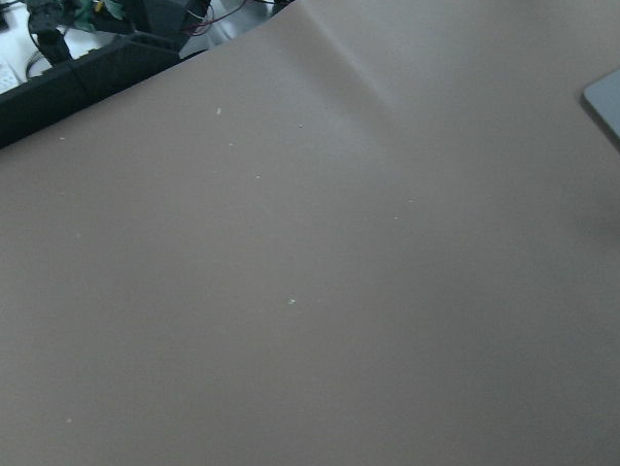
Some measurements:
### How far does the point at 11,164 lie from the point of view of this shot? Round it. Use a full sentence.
The distance from the camera to the point at 11,164 is 49 cm.

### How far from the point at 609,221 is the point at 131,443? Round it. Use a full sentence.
From the point at 131,443 to the point at 609,221 it is 51 cm.

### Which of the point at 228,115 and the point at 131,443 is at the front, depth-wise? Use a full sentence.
Comparing how far the point at 228,115 and the point at 131,443 are from the camera, the nearer is the point at 131,443.

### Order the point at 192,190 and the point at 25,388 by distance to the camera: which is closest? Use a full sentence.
In this photo, of the point at 192,190 and the point at 25,388, the one closer to the camera is the point at 25,388.

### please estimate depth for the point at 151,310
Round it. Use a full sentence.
Seen from the camera, the point at 151,310 lies at a depth of 44 cm.

